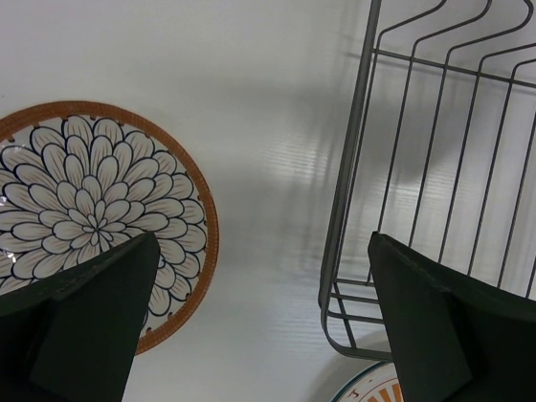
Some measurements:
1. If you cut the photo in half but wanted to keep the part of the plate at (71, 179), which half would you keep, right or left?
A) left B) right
A
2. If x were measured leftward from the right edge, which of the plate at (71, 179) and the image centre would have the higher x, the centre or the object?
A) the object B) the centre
A
